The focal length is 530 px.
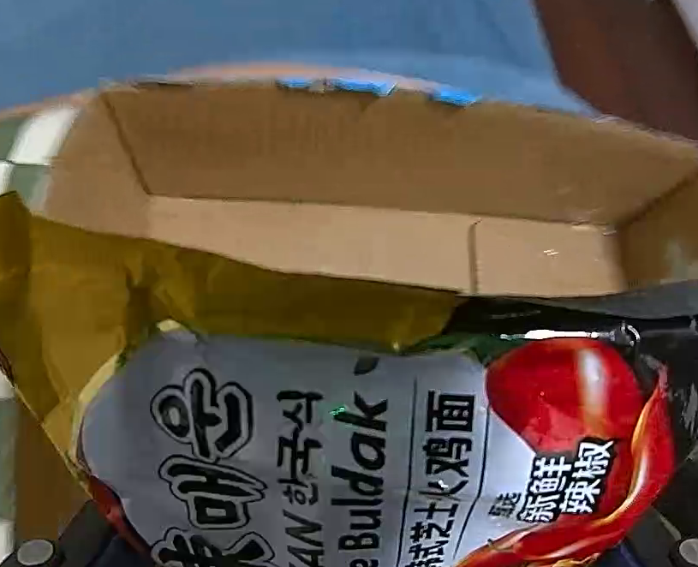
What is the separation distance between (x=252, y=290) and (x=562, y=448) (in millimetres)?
49

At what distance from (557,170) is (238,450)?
0.254 m

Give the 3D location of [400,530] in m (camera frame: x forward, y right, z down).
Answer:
(0.074, 0.008, 0.038)

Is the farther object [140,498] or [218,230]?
[218,230]

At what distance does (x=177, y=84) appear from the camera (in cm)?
21.2

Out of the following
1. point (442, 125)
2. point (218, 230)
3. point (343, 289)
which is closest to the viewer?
point (343, 289)

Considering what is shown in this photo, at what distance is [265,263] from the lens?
0.953ft

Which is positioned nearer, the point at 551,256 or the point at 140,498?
the point at 140,498

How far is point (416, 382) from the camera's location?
66 millimetres

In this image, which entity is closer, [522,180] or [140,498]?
[140,498]

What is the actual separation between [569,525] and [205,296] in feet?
0.215

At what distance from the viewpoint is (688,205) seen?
0.849 ft

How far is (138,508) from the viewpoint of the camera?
7.3cm

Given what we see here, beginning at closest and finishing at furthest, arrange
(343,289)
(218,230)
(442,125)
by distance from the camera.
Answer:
(343,289) → (442,125) → (218,230)

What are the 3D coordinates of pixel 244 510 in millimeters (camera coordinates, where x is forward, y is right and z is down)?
(73, -16, 34)

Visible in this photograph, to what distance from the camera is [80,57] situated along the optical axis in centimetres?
71.8

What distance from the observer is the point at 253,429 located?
69 mm

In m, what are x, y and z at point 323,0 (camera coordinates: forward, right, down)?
(0.810, -0.046, -0.484)

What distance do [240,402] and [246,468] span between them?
11 mm

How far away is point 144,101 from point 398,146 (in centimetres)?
12.5

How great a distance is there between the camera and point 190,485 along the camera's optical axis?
72 mm

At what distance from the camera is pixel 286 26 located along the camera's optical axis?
30.90 inches

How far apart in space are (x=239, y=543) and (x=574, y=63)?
1730 millimetres
